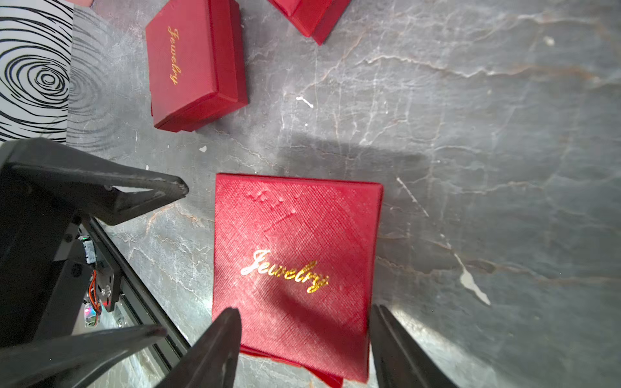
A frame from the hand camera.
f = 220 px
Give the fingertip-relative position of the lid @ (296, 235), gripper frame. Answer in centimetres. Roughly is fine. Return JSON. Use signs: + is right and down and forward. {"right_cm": 0, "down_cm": -3, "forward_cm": 2}
